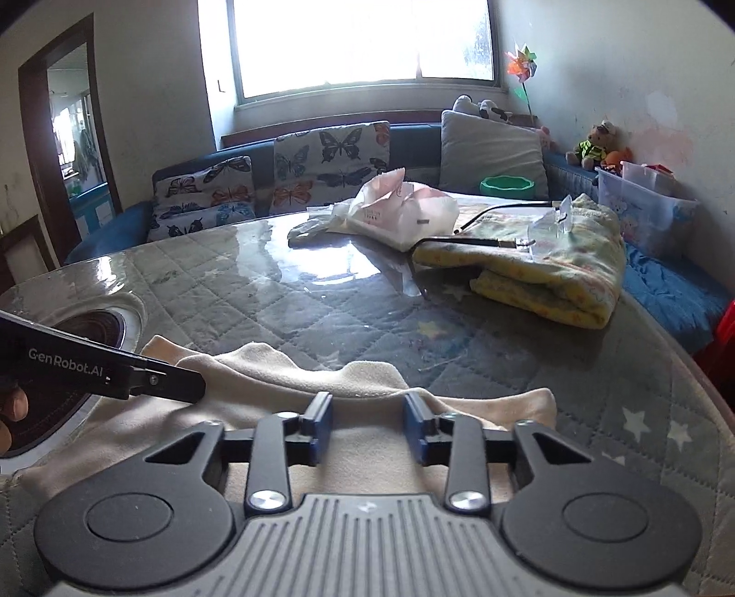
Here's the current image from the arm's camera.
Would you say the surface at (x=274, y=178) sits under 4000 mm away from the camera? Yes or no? Yes
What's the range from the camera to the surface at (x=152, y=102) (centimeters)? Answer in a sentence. From where the picture was taken, the surface at (x=152, y=102) is about 145 cm away.
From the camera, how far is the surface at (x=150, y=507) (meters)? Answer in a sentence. From where the picture was taken, the surface at (x=150, y=507) is about 0.05 m away.
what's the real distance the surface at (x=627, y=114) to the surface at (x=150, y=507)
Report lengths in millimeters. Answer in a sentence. Going straight from the surface at (x=627, y=114) to the surface at (x=150, y=507) covers 1923 mm.
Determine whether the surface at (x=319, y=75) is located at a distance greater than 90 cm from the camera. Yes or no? Yes
